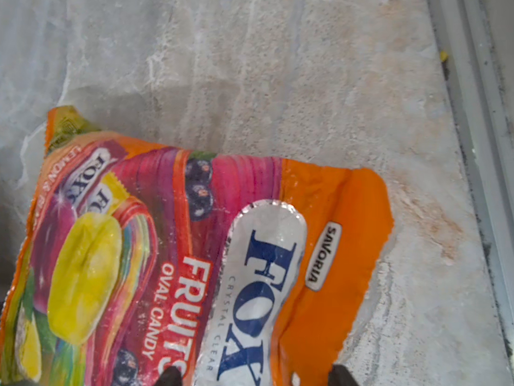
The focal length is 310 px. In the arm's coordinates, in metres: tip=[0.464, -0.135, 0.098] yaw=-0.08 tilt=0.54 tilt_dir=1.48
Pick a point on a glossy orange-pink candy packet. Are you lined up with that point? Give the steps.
Glossy orange-pink candy packet: pixel (136, 253)
Where the gripper would land: (248, 315)
Error right in the image ≈ -0.041 m
Error up in the image ≈ 0.036 m
Image right, in the arm's axes = (cos(yaw), sin(yaw)) = (cos(-0.08), sin(-0.08)) = (0.997, -0.080)
Image up, in the arm's axes = (-sin(yaw), cos(yaw)) = (0.080, 0.997)
Move = error right × image right + error up × image up = -0.041 × (0.997, -0.080) + 0.036 × (0.080, 0.997) = (-0.038, 0.039) m
Goal = tip + move = (0.464, -0.135) + (-0.038, 0.039) = (0.426, -0.096) m
Distance to move = √((-0.038)² + 0.039²) = 0.054 m
Lined up (within 0.02 m)? 0.054 ≥ 0.02, so no
